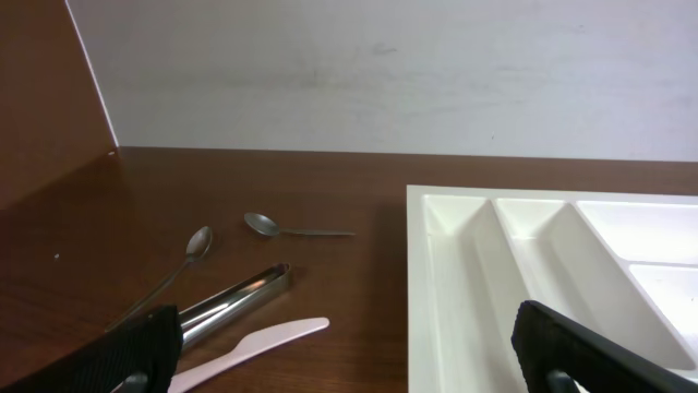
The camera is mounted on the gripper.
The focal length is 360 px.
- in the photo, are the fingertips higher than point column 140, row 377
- Yes
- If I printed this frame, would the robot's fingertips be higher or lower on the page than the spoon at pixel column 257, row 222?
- Lower
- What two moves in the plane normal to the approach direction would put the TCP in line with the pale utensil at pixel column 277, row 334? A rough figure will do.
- Left: 6 cm; down: 16 cm
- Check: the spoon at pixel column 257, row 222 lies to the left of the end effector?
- Yes
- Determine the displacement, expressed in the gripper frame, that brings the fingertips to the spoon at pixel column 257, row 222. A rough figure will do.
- Left: 11 cm; down: 14 cm; forward: 29 cm
